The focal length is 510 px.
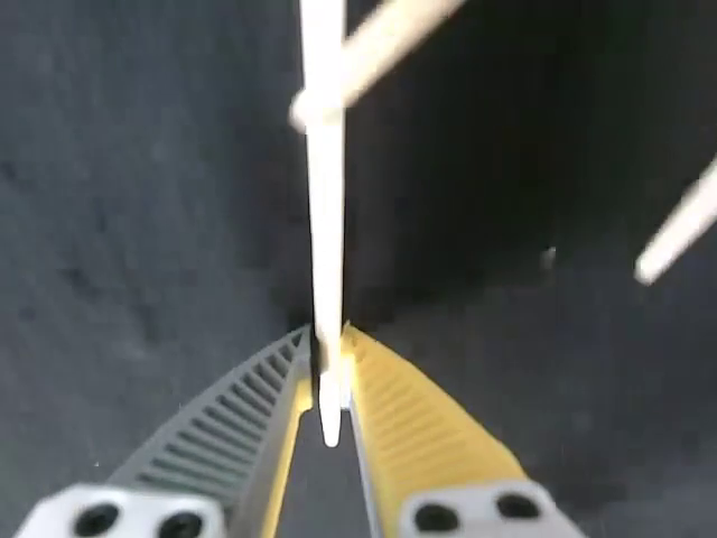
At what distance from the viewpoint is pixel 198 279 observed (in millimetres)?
111

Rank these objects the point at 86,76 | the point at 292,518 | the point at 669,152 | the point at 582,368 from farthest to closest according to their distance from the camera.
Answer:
the point at 292,518 > the point at 582,368 > the point at 669,152 > the point at 86,76

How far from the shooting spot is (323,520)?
215mm

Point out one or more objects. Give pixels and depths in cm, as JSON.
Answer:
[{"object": "chopstick", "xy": [324, 179], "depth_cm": 9.6}]

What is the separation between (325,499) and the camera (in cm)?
20.0

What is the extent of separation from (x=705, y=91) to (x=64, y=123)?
11.1 centimetres

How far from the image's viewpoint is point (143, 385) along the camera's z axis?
0.134 m

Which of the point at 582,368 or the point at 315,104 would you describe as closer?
the point at 315,104

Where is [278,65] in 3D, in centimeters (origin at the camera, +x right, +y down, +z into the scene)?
(-1.1, -3.1, 8.1)

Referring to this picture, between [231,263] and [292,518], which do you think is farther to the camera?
[292,518]

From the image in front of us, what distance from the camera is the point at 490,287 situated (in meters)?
0.122

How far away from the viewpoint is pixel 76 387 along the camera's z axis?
13.2cm

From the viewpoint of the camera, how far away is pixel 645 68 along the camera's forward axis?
8.7 centimetres

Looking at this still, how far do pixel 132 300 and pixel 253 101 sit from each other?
5.6 centimetres

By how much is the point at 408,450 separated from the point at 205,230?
0.057 metres

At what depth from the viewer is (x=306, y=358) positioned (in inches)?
4.50

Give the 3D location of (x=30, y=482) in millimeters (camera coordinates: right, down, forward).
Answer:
(-103, 72, 167)

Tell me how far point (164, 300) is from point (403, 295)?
0.055 m
